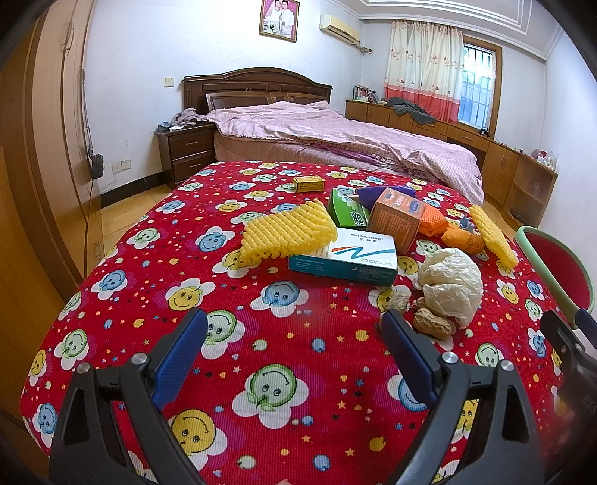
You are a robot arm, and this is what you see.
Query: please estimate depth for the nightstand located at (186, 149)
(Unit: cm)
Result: 153.6
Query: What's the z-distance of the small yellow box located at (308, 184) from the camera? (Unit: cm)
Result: 32.5
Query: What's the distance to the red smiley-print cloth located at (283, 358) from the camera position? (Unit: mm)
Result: 126
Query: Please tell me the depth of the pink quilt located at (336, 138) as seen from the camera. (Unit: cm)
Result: 107.8
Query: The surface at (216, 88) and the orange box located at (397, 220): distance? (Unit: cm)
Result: 224.9
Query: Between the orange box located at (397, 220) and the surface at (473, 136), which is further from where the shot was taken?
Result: surface at (473, 136)
